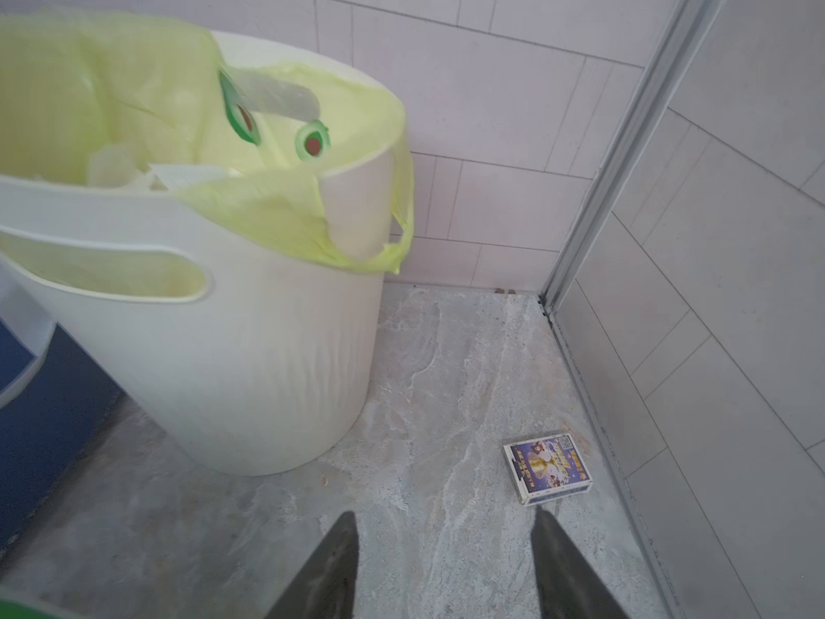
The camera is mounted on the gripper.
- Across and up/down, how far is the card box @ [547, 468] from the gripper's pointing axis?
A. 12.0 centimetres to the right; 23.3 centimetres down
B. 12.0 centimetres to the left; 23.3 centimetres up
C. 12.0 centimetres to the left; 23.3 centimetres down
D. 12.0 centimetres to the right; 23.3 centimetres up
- A
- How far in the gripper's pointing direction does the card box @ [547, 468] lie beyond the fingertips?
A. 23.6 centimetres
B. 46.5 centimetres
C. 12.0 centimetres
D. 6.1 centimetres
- A
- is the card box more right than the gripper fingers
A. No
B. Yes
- B
